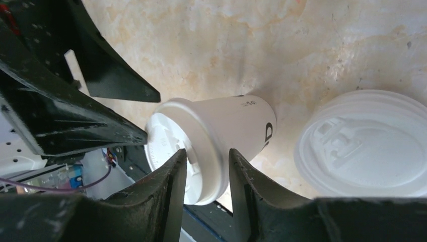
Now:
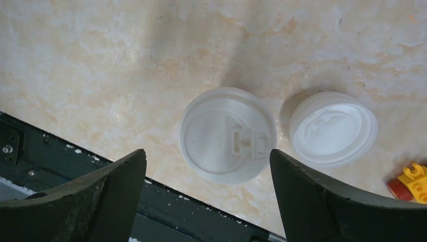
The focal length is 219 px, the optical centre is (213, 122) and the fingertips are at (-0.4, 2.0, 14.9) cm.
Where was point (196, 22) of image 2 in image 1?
[203, 31]
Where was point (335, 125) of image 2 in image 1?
[369, 143]
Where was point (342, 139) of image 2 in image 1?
[395, 166]
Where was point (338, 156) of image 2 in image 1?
[399, 192]
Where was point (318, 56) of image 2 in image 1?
[348, 36]
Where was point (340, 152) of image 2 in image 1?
[402, 187]
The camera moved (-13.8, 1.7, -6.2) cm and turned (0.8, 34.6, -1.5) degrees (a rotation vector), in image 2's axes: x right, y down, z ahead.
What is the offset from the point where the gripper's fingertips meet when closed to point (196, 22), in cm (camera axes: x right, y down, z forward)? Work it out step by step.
Match in image 1: (203, 31)
Lens distortion: small
Corrected for the turn = (203, 31) rotated by (-0.8, -34.6, 1.5) degrees = (51, 10)
Shift in x = 51 - 196 = -145 px
Pixels from centre = 51 - 213 = -162 px
Depth = (focal length * move right - pixels from centre * move ahead) / shift = (219 * (-13.8) - (-162) * (-6.2)) / (-145) = (-3022.2 - 1004.4) / (-145) = -4026.6 / (-145) = 27.8 cm
Right of the camera = (x - centre x) * depth / focal length = (196 - 213) * 27.8 / 219 = -2.2 cm
Down from the camera = (y - centre y) * depth / focal length = (22 - 122) * 27.8 / 219 = -12.7 cm
Offset = (right, down, depth) - fingertips = (-2.2, -12.7, 27.8) - (-0.4, 2.0, 14.9) = (-1.8, -14.7, 12.9) cm
Between the fingers? no
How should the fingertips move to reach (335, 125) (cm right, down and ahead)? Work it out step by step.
Match in image 1: (369, 143)
Lens distortion: small
Corrected for the turn = (369, 143) rotated by (-0.8, -34.6, 1.5) degrees = (216, 144)
Shift in x = 216 - 335 = -119 px
Pixels from centre = 216 - 213 = 3 px
Depth = (focal length * move right - pixels from centre * move ahead) / shift = (219 * (-13.8) - 3 * (-6.2)) / (-119) = (-3022.2 - (-18.6)) / (-119) = -3003.6 / (-119) = 25.2 cm
Right of the camera ~ 14.2 cm
Down from the camera ~ 0.3 cm
Offset = (right, down, depth) - fingertips = (14.2, 0.3, 25.2) - (-0.4, 2.0, 14.9) = (14.6, -1.7, 10.3) cm
Between the fingers? no
